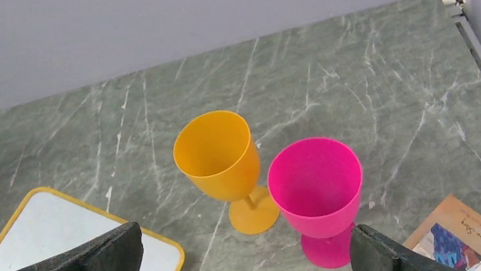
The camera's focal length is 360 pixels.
Q1. Need to know: does aligning with the pink plastic goblet at (316, 176) require a leftward move of the jaws?
A1. no

Q2. whats the distance to the colourful printed booklet from the gripper fingers
A rough figure will do. Spell it out.
A2. thirty-five centimetres

Q3. how far left-right is the orange plastic goblet at (214, 149) relative to the hand
A rough figure will do. Spell it out.
A3. left by five centimetres

Q4. How far away does the orange plastic goblet at (214, 149) sit from the point where this was shot? A rough figure will do. Spell it out.
A4. forty-two centimetres

